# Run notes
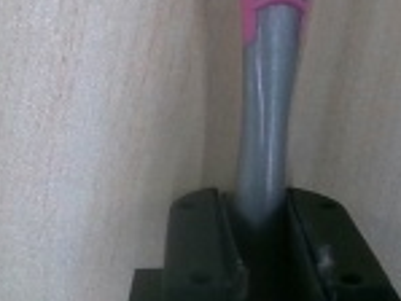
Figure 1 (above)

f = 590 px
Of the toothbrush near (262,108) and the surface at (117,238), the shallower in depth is the toothbrush near (262,108).
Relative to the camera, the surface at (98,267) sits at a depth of 11.3 centimetres.
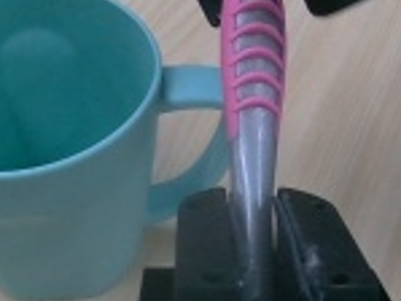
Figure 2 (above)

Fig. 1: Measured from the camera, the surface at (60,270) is 11.3 centimetres away.
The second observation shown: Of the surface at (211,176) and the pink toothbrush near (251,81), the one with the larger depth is the surface at (211,176).
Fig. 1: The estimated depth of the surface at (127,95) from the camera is 10.8 centimetres.
